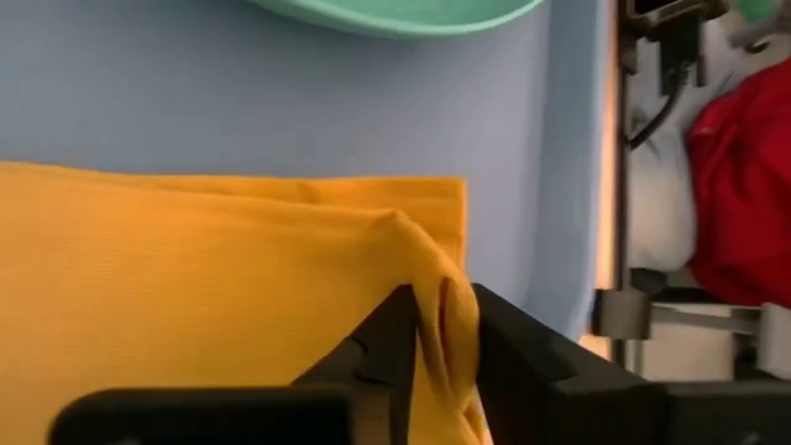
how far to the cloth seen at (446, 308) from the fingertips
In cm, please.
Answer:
1.8 centimetres.
